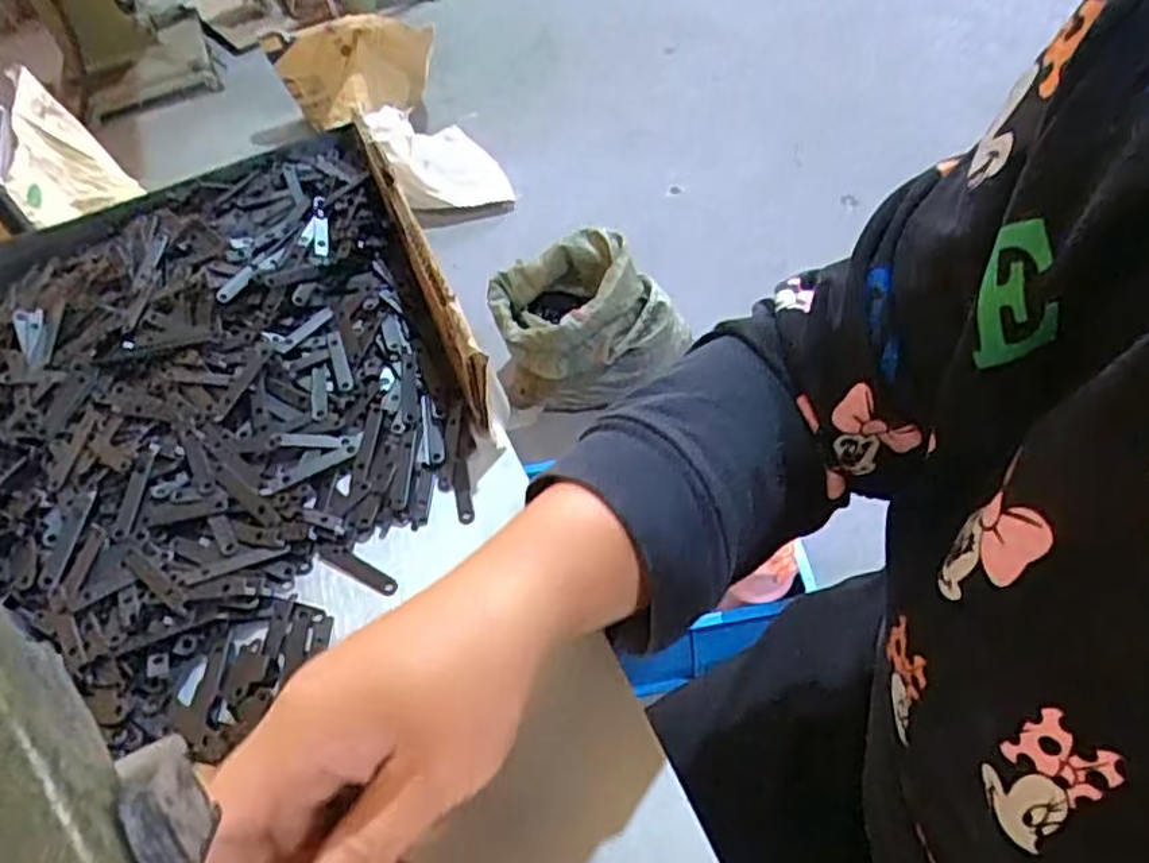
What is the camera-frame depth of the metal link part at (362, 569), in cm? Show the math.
Edge pixels: (319, 546), (396, 590)
Physical size parallel to the image plane ≈ 4.4 cm
Size in pixels = √((396 − 319)² + (590 − 546)²) = 89 px
Focal length ≈ 810 px
Depth = focal length × physical size ÷ size in pixels = 810 × 4.4 ÷ 89 = 40.0 cm
